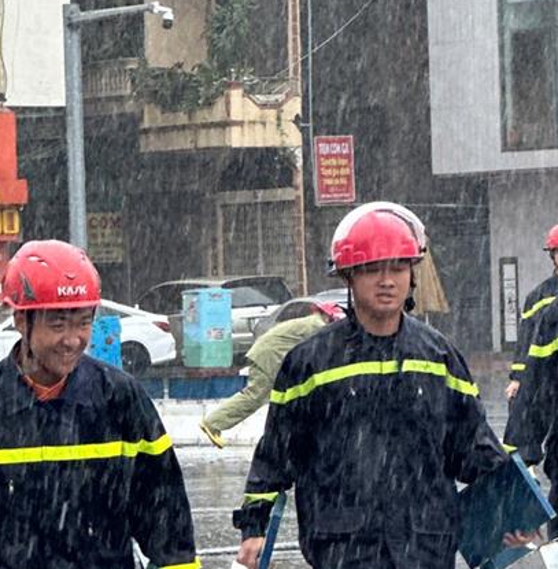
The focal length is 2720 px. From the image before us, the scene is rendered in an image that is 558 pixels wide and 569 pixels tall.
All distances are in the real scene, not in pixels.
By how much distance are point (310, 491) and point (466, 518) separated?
66cm

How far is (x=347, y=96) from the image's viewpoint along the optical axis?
50791mm

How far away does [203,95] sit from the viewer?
4646 cm

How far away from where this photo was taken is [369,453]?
6.86 m

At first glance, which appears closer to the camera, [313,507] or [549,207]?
[313,507]

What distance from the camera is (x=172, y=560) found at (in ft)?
19.8

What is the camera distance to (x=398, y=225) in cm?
693

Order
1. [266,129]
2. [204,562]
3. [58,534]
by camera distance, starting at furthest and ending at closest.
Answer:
[266,129], [204,562], [58,534]

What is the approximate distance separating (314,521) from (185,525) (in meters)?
0.95

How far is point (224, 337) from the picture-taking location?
120 ft

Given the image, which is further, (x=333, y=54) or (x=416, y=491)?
(x=333, y=54)

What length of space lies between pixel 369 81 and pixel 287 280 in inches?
221

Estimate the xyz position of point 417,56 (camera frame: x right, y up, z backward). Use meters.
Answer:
(2.63, 4.32, -51.85)

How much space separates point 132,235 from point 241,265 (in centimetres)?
214

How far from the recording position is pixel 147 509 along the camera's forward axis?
6003 millimetres

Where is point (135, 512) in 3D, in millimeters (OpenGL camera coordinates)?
(-318, -503, -6024)

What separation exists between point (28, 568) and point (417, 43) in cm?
4635

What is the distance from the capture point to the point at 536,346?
7854 mm

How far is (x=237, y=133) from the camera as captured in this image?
153ft

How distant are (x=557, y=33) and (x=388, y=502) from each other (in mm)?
42026

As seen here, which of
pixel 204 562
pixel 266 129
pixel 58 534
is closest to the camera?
pixel 58 534

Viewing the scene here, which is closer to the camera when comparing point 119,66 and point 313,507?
point 313,507

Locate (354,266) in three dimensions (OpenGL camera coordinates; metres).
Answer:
(0.19, 0.05, -6.88)
